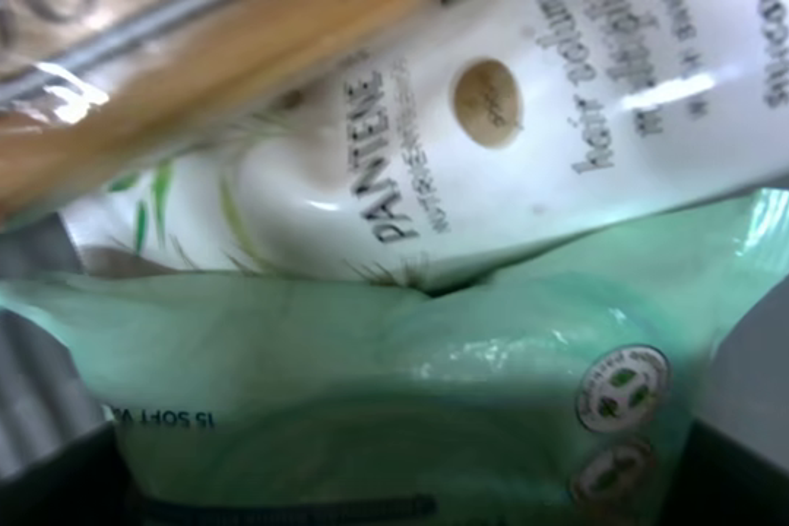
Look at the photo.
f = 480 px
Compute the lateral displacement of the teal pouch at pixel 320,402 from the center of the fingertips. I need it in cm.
With respect to the gripper tips, the lateral displacement of the teal pouch at pixel 320,402 is 1 cm to the left.

